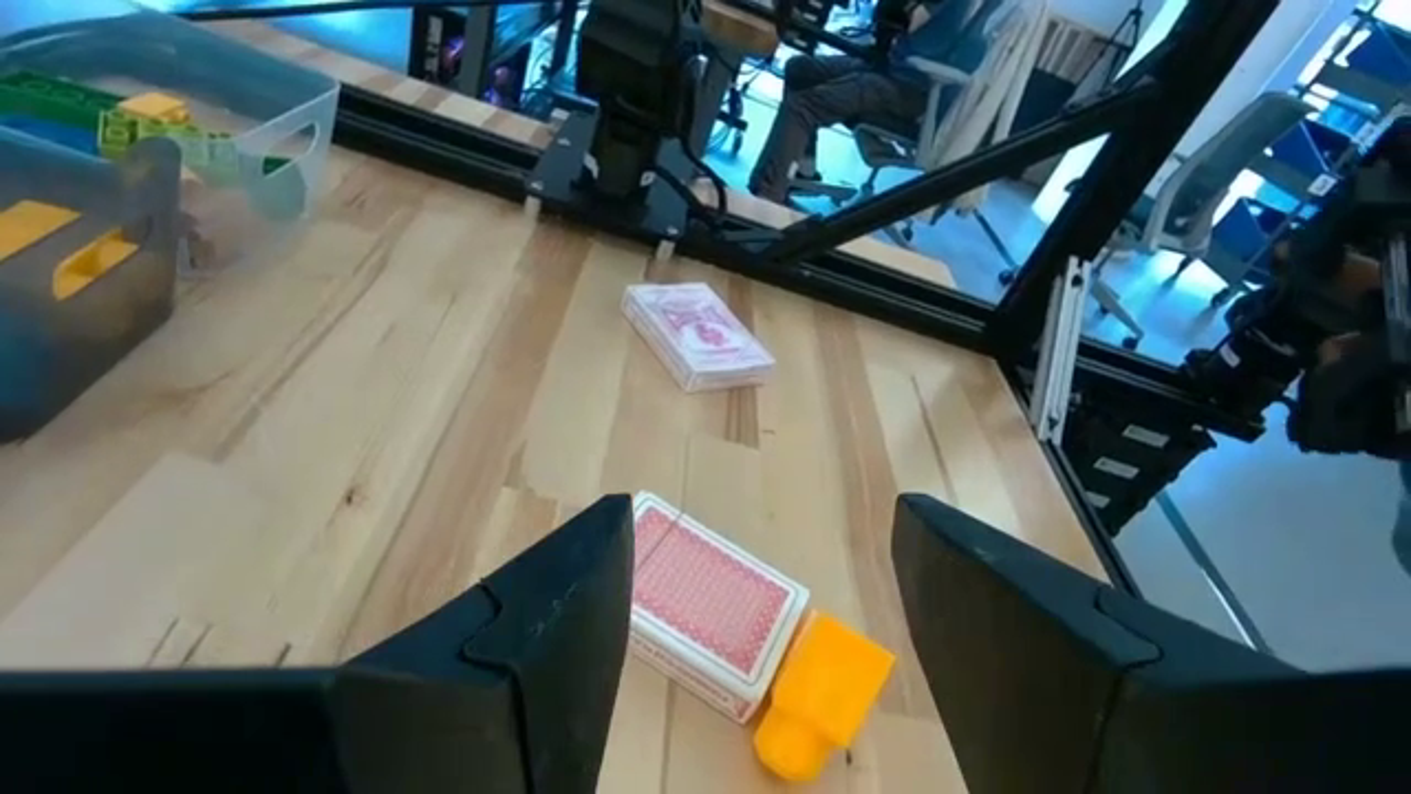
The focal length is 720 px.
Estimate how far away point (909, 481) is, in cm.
44.3
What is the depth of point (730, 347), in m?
0.460
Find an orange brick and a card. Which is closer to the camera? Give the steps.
Orange brick: at (821, 693), depth ≈ 25.9 cm
Card: at (711, 601), depth ≈ 30.1 cm
Comparison: 25.9 < 30.1
Closer to the camera: orange brick
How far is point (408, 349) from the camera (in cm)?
38.6
